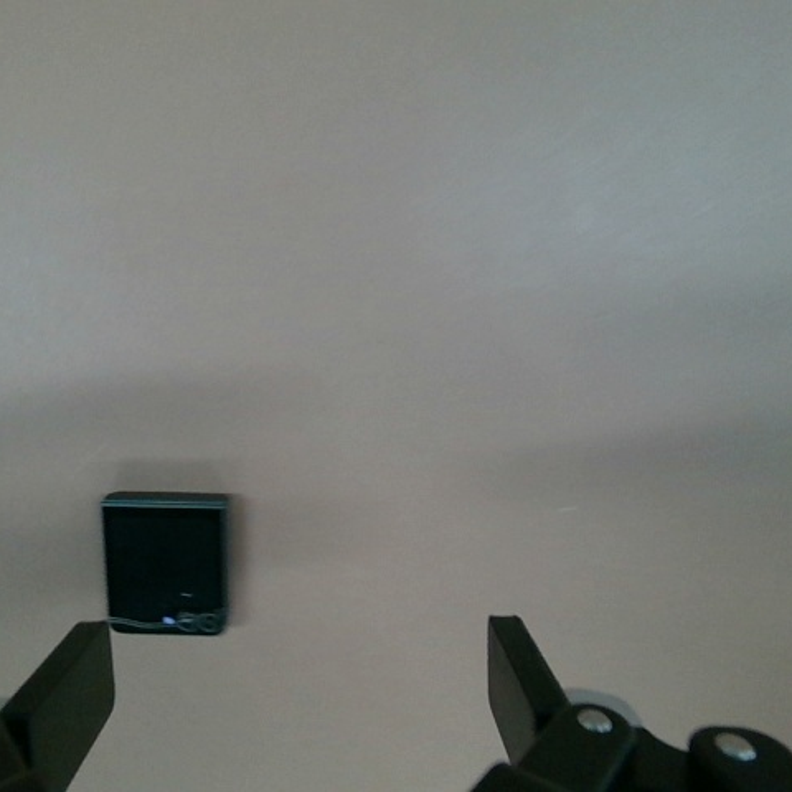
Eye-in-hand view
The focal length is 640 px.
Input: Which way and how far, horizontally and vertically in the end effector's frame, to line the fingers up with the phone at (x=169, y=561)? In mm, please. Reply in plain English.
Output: The sideways and vertical offset from the gripper's axis to the phone at (x=169, y=561) is 86 mm to the left and 57 mm down.
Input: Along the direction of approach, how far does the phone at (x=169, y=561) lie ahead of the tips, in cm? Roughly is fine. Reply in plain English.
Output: Counting only the direction the gripper points, the phone at (x=169, y=561) is ahead of the jaw tips by 20 cm.
